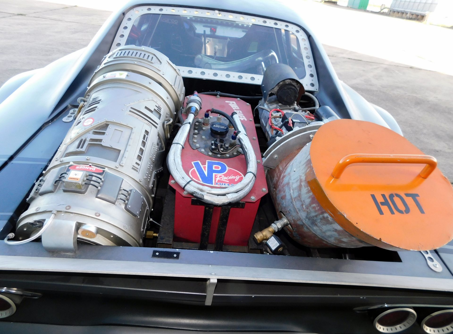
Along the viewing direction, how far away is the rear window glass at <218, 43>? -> 231.0 centimetres.
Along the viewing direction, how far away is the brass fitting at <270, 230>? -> 118.9 centimetres.
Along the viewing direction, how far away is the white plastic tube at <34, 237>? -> 95.8 centimetres.
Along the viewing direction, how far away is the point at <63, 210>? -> 100.1 centimetres.
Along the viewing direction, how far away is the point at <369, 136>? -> 115.3 centimetres.
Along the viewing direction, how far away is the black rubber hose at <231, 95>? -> 193.5 centimetres.
